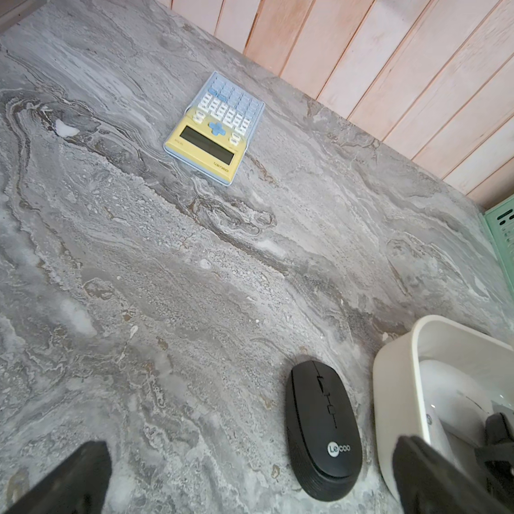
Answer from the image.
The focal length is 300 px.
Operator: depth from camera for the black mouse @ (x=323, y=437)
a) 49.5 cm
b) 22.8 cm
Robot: b
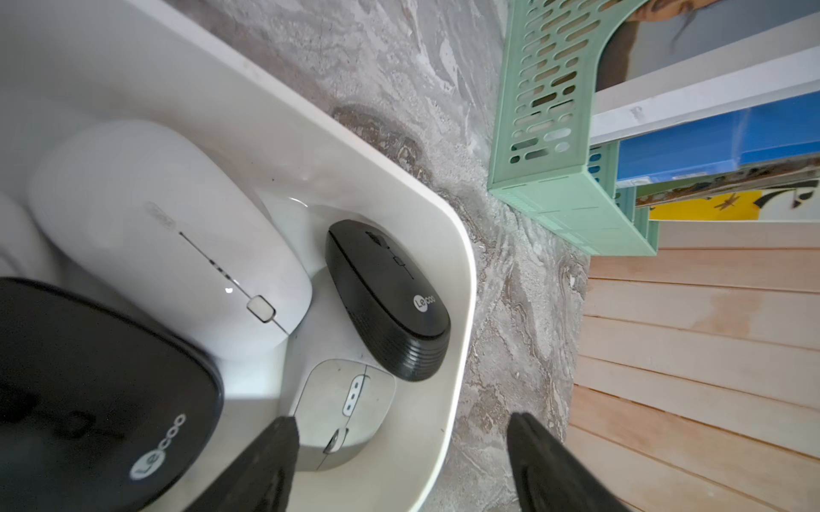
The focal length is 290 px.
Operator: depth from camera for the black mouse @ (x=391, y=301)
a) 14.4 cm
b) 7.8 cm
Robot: a
